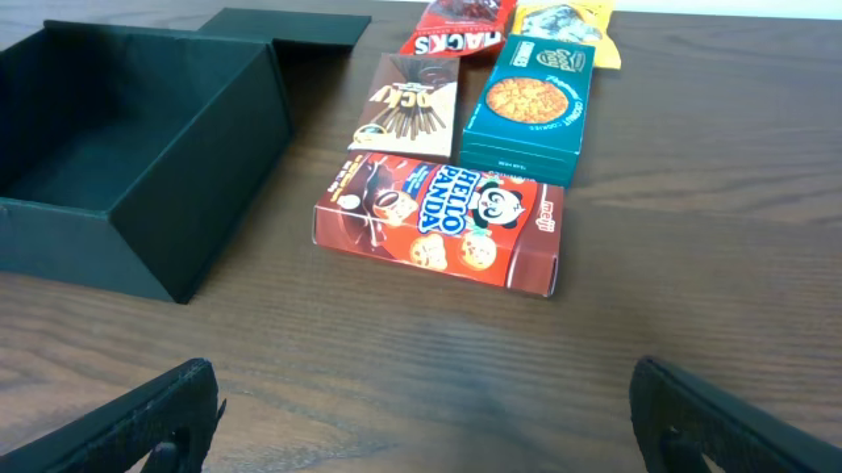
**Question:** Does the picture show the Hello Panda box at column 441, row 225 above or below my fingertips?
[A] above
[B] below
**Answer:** [A]

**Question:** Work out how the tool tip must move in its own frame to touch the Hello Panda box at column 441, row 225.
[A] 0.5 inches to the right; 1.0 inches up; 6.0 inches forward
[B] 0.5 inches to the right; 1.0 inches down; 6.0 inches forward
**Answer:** [B]

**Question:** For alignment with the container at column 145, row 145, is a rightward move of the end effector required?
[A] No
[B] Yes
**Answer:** [A]

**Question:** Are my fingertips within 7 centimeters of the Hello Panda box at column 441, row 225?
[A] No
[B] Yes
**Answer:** [A]

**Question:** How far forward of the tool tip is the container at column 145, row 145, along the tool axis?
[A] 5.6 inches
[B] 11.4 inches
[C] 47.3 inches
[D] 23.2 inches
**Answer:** [B]

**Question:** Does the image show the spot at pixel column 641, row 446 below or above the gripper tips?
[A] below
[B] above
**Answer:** [A]

